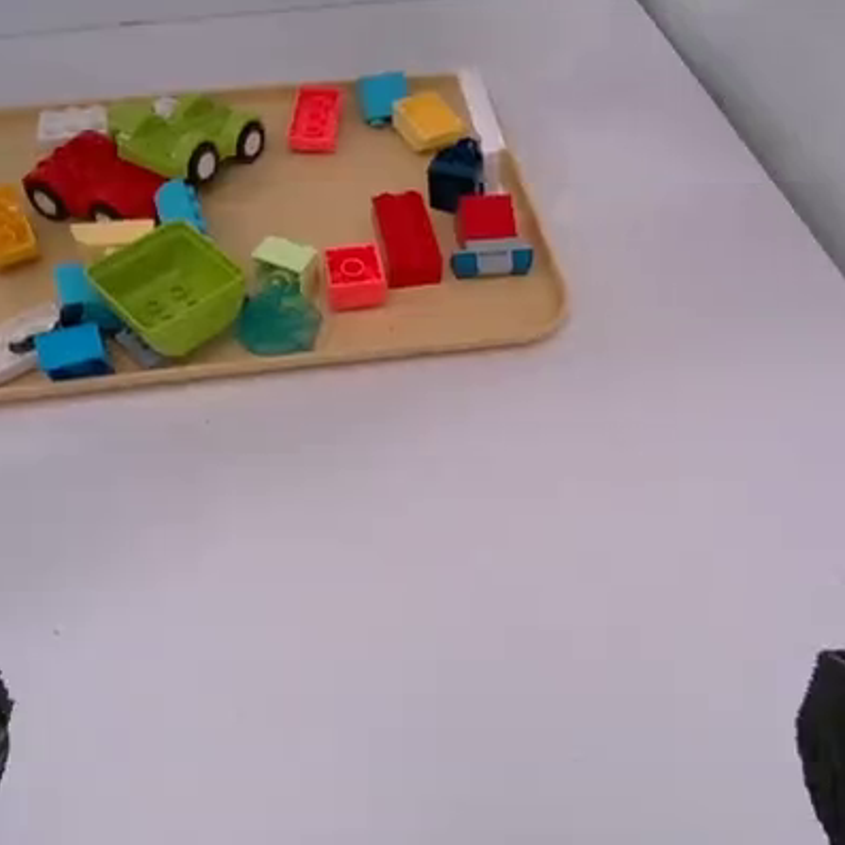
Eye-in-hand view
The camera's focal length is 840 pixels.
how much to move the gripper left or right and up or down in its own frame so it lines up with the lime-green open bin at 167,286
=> To line the gripper up with the lime-green open bin at 167,286 in its own frame, it should move 13.7 centimetres to the left and 7.6 centimetres down.
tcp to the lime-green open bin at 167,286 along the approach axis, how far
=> To be level with the lime-green open bin at 167,286, the gripper must still advance 38.0 centimetres.
